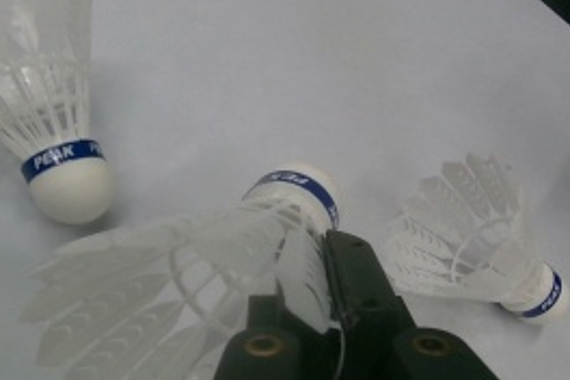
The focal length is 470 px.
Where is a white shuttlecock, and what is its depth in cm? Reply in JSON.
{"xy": [460, 253], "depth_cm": 21.3}
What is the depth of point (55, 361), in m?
0.12
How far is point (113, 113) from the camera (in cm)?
18.7
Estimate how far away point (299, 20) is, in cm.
26.3
